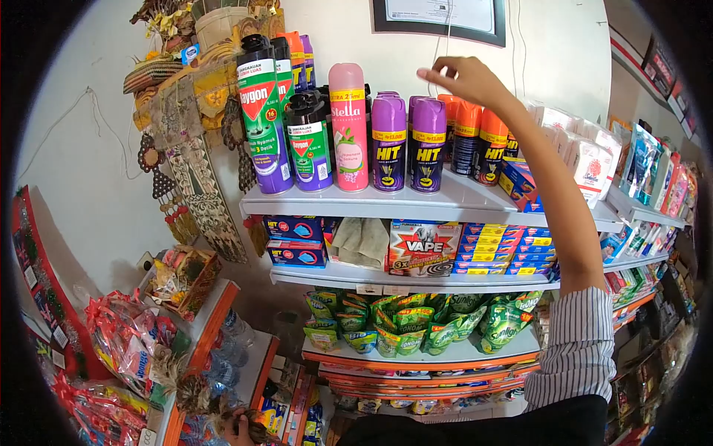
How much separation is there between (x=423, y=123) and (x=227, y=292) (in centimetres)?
60.7

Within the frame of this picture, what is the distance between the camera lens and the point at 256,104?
0.293 metres

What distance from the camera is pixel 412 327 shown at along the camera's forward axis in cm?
63.4

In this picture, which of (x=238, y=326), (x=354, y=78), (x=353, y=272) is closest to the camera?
(x=354, y=78)

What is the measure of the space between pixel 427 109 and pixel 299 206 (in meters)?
0.254

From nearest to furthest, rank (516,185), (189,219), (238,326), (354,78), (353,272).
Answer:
(354,78) → (516,185) → (353,272) → (189,219) → (238,326)

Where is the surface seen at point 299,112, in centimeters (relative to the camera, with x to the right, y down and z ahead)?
(-9.8, -18.1, 31.2)

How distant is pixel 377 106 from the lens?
301 mm

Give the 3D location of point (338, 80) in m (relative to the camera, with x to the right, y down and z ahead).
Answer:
(-0.034, -0.215, 0.277)

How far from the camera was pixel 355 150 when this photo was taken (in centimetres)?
33.4

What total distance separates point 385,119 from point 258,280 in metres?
1.201

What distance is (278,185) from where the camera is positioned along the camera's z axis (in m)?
0.386

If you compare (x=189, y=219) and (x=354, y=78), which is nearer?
(x=354, y=78)

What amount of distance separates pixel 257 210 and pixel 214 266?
0.266 metres

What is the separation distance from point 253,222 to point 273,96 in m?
0.271

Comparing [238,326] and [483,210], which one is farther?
[238,326]

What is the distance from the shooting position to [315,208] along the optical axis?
37.2 centimetres

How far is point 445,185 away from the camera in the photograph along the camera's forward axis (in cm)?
39.0

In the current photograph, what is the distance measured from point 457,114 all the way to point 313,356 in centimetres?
83.0

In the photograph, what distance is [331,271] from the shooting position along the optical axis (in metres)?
0.504

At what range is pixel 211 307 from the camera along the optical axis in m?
0.489

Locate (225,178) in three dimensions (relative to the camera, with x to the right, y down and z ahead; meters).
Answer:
(-0.566, -0.209, 0.806)

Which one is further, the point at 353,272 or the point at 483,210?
the point at 353,272
